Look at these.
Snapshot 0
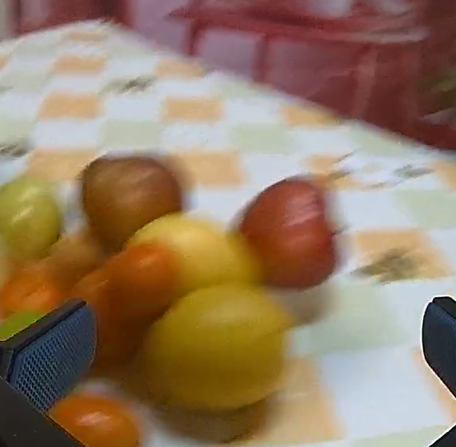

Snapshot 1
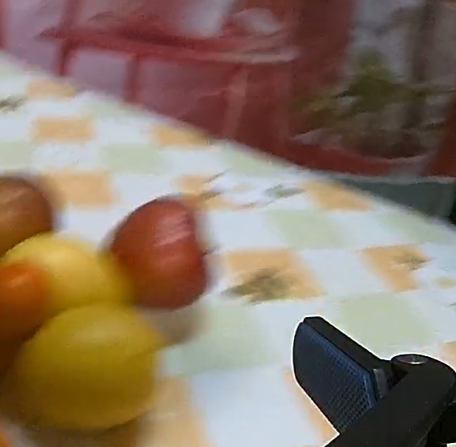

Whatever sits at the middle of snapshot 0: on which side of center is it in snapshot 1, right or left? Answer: left
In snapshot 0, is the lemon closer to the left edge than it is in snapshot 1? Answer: no
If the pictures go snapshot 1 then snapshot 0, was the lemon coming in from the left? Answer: yes
